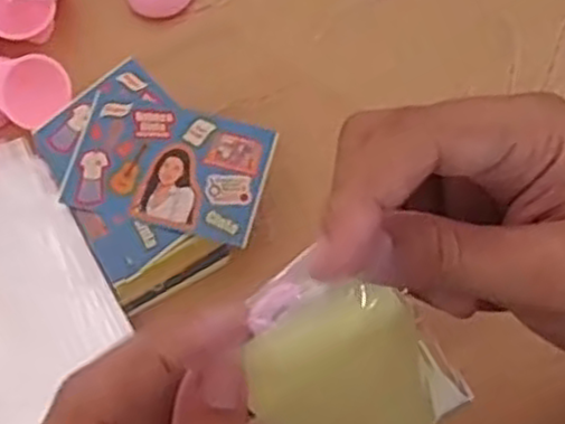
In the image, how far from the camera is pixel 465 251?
23.6cm

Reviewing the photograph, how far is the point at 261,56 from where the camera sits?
0.42 meters

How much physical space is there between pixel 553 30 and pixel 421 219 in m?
0.22

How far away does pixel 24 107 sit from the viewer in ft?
1.31

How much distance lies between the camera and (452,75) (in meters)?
0.41

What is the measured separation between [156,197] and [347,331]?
0.15m

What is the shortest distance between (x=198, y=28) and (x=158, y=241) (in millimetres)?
128

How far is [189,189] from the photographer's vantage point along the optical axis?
37.1cm

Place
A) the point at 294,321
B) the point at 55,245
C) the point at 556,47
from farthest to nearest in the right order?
the point at 556,47 > the point at 55,245 > the point at 294,321

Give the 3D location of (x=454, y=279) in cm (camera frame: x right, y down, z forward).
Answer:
(5.2, 2.0, 23.8)

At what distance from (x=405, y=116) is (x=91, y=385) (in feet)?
0.38

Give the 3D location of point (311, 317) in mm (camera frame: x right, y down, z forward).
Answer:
(9, 33, 250)

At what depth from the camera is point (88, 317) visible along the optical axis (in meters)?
0.36

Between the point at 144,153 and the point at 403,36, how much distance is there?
15.1 cm

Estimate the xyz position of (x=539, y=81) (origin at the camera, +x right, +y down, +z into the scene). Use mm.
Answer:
(133, -68, 405)

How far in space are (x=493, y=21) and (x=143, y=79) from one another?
0.19 metres

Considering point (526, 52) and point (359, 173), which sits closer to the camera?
point (359, 173)

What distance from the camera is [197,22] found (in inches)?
16.85

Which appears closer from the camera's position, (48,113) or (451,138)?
(451,138)

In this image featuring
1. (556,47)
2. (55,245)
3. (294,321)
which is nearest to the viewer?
(294,321)

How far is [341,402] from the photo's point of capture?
26.8 centimetres

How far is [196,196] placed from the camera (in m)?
0.37
